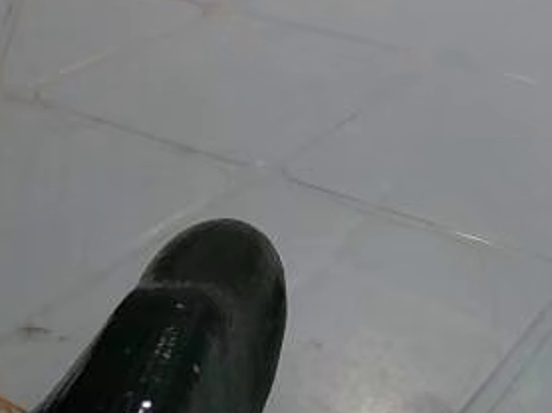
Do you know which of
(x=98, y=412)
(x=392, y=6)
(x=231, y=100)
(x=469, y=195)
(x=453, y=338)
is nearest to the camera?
(x=98, y=412)

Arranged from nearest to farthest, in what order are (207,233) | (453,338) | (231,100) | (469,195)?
(207,233)
(453,338)
(469,195)
(231,100)

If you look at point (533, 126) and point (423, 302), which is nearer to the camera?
point (423, 302)

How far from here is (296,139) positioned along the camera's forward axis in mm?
285

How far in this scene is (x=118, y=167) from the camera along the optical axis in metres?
0.277

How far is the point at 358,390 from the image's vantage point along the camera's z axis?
0.619 feet

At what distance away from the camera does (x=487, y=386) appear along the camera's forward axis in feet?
0.613

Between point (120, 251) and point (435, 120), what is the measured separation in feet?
0.401

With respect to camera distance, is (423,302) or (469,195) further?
(469,195)

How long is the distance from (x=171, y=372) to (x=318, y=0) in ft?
1.135

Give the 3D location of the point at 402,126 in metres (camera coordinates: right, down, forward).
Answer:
(0.045, -0.029, 0.289)

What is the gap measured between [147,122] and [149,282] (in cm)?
22.2

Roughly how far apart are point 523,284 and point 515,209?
36mm

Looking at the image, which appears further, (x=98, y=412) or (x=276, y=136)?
(x=276, y=136)

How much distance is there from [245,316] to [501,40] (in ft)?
0.970

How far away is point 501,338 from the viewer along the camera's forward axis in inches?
7.84

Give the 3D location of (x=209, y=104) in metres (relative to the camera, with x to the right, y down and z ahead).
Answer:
(-0.024, -0.038, 0.311)

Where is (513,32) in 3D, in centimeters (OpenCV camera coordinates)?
(10.7, -7.9, 35.7)

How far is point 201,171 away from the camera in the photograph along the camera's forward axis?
27.2 centimetres

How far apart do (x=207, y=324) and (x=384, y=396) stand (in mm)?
119

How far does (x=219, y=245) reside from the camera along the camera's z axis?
0.096m

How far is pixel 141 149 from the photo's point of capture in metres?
0.286

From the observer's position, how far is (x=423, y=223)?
241mm
